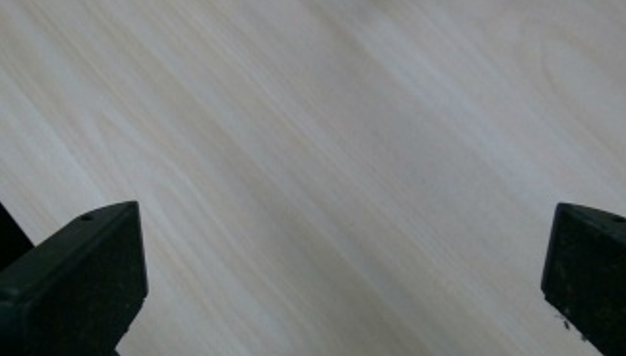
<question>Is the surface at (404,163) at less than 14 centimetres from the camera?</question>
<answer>no</answer>
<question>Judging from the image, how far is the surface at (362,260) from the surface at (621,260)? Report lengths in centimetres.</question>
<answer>12.8 centimetres</answer>
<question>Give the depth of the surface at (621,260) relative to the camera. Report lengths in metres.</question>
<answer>0.074 metres</answer>
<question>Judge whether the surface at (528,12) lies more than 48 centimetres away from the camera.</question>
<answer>no</answer>
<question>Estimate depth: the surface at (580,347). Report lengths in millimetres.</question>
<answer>186 millimetres</answer>
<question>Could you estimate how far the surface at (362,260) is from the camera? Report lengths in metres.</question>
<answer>0.196 metres</answer>
